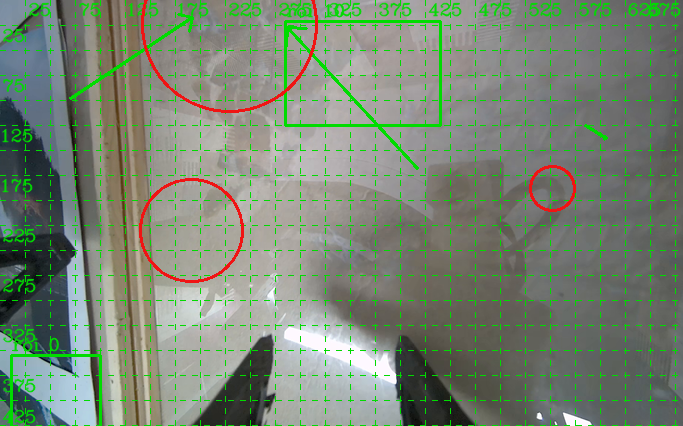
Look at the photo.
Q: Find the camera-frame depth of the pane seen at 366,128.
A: 0.101 m
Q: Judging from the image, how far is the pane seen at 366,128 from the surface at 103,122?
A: 0.162 m
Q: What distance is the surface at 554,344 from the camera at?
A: 0.082 m
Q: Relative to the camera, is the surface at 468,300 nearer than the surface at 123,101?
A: yep
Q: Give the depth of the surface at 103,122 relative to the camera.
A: 0.146 m
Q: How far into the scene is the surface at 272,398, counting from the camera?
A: 0.132 m
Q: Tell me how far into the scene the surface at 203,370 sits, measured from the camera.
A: 0.152 m
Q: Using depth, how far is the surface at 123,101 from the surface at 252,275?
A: 0.135 m
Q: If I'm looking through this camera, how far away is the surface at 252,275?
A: 0.131 m
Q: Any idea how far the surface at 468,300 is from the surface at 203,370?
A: 0.159 m
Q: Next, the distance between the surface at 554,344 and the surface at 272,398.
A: 0.128 m
